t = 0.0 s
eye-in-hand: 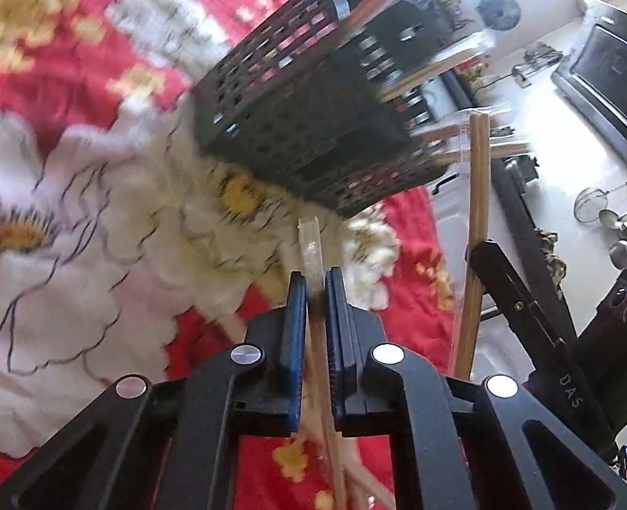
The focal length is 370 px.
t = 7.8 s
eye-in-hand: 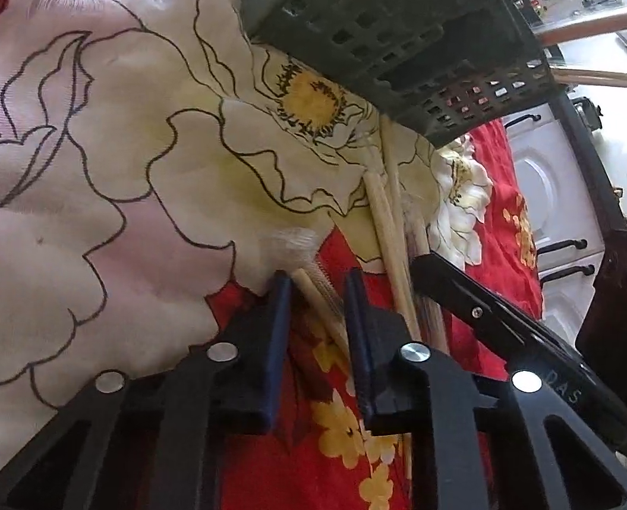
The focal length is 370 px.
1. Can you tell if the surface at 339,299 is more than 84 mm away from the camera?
yes
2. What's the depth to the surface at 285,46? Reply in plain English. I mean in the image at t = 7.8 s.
The camera is 139 mm from the surface at 285,46.
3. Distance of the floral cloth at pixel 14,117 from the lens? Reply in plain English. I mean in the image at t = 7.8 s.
The depth is 59 mm.
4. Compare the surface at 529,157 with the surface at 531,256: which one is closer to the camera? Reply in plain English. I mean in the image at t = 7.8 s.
That's the surface at 531,256.
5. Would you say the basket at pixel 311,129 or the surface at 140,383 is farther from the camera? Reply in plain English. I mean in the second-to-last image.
The basket at pixel 311,129, by depth.
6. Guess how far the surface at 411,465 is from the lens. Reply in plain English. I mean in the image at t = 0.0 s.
I'd estimate 55 mm.
